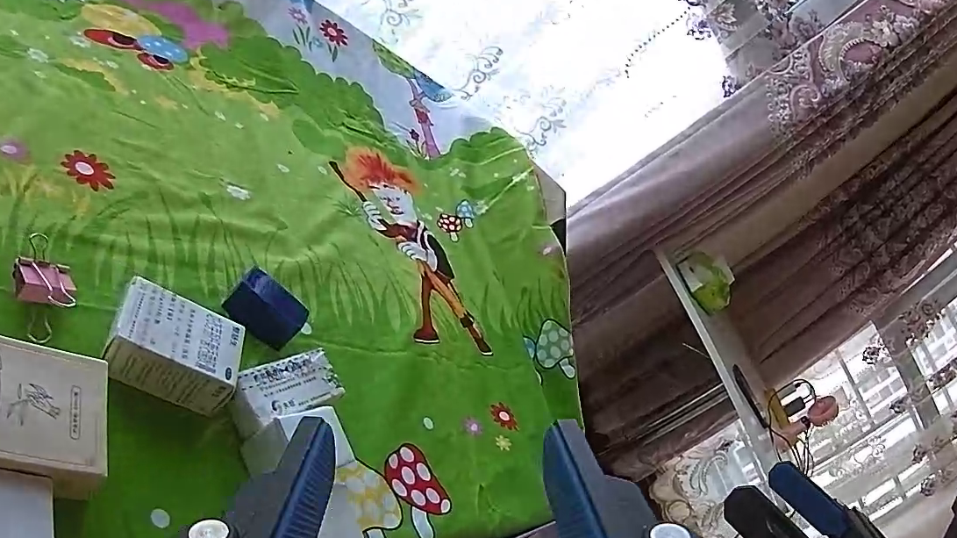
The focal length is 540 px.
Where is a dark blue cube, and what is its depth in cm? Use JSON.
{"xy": [268, 308], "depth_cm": 32.7}
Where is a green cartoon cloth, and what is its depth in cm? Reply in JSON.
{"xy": [199, 174], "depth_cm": 38.4}
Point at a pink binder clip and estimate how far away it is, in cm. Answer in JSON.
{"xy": [43, 289], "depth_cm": 21.9}
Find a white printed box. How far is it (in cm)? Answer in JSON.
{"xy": [176, 342], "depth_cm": 24.7}
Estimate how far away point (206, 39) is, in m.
0.492
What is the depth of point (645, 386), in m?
1.763
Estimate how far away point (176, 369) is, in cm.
24.5
